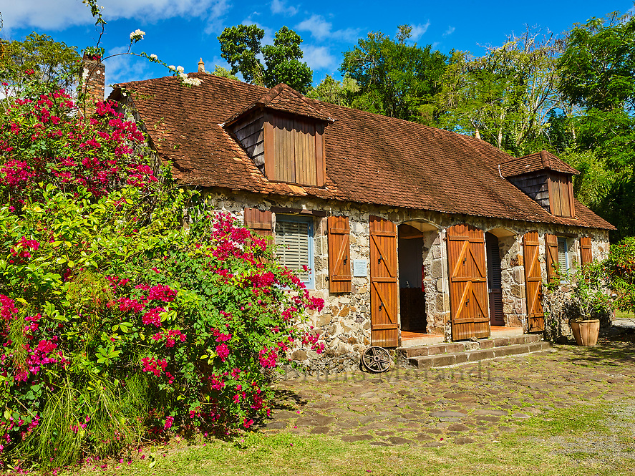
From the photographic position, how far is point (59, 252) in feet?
14.2

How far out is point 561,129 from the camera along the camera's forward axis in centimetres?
2453

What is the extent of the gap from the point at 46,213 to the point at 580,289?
12.5 metres

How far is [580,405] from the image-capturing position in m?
6.25

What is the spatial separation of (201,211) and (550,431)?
4911 millimetres

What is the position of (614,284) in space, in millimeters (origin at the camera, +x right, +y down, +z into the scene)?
(7401, 1159, 11860)

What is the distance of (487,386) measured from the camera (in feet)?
24.6

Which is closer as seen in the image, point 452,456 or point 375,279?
point 452,456

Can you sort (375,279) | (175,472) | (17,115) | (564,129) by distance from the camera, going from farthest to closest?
1. (564,129)
2. (375,279)
3. (17,115)
4. (175,472)

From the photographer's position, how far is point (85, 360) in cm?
414

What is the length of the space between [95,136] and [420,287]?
27.4ft

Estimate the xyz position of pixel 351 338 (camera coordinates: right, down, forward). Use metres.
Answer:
(0.62, 1.83, 8.70)

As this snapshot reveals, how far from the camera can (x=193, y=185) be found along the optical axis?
7.21 metres

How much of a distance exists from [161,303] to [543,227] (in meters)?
10.9

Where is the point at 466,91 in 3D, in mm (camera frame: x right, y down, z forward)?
(7488, -7379, 24031)

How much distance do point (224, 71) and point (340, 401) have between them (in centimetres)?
2321

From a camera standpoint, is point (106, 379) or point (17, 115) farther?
point (17, 115)

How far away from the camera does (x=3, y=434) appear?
3.97 metres

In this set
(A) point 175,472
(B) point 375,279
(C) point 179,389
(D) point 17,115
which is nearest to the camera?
(A) point 175,472

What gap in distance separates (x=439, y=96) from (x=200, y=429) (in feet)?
73.8

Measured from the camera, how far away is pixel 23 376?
392 cm

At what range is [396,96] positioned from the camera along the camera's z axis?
25.8 m

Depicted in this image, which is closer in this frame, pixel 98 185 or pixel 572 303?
pixel 98 185
